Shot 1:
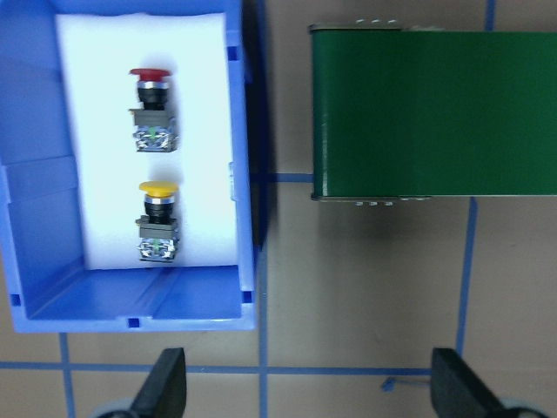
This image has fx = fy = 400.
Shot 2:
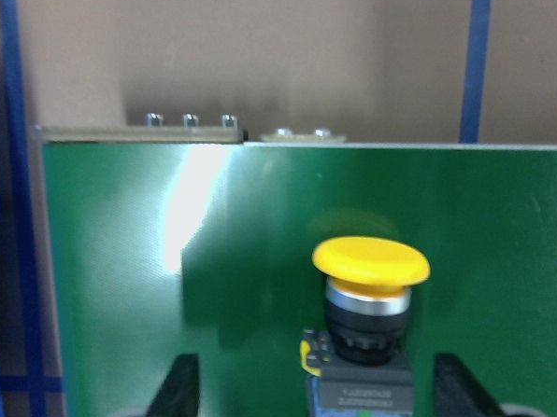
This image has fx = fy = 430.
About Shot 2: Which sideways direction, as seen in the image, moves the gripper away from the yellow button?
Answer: left
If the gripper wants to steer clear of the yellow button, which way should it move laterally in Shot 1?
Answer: right
